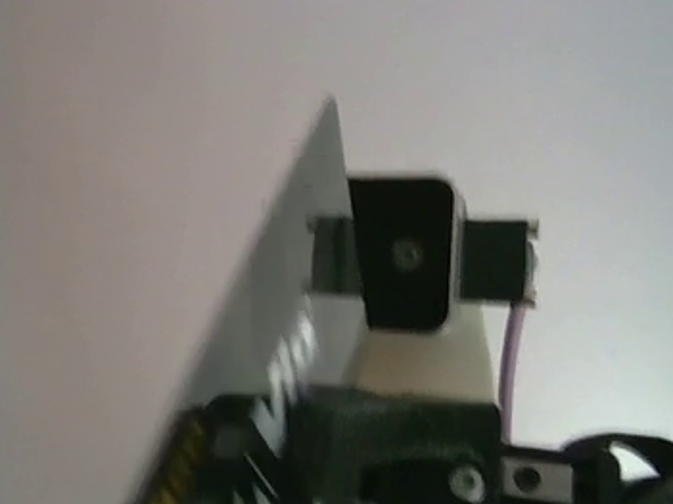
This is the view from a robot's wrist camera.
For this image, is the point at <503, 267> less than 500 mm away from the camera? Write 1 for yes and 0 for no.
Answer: 1
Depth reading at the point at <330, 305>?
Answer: Roughly 121 mm from the viewpoint.
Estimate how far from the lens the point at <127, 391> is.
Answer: Roughly 700 mm.
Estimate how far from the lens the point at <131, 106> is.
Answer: Somewhere near 720 mm.
